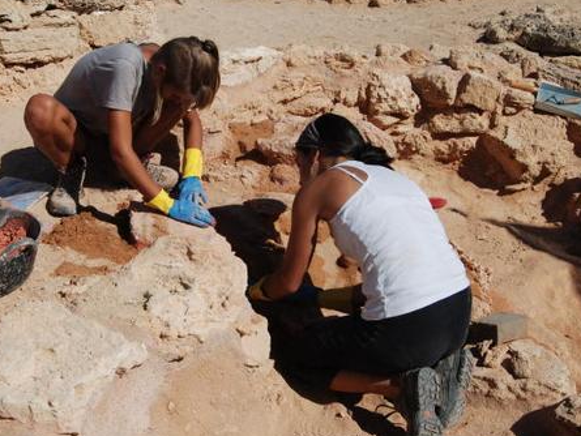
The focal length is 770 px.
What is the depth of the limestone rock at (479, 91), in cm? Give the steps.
Edges: (458, 87), (502, 96)
Real size ≈ 30.4 cm
Size in the image = √((502 - 458)² + (96 - 87)²) = 45 px
Distance from the camera = focal length · real size / size in the image = 770 · 30.4 / 45 = 520.2 cm
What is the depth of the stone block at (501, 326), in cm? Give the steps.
Edges: (468, 328), (528, 330)
Real size ≈ 30.8 cm
Size in the image = √((528 - 468)² + (330 - 328)²) = 60 px
Distance from the camera = focal length · real size / size in the image = 770 · 30.8 / 60 = 395.3 cm
